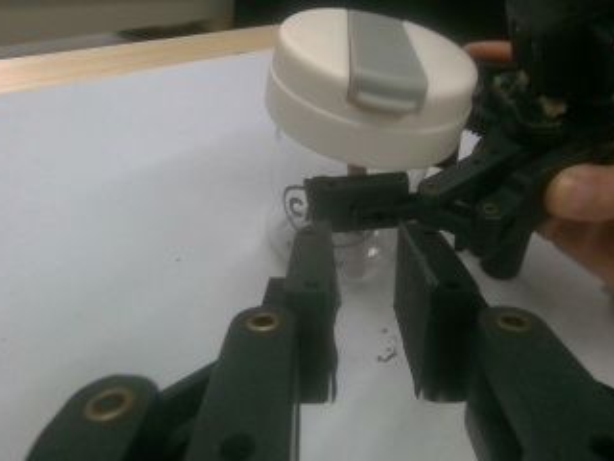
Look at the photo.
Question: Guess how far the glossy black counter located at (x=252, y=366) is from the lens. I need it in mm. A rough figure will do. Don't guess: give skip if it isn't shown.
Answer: skip

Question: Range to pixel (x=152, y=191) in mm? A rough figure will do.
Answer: I'd estimate 251 millimeters.

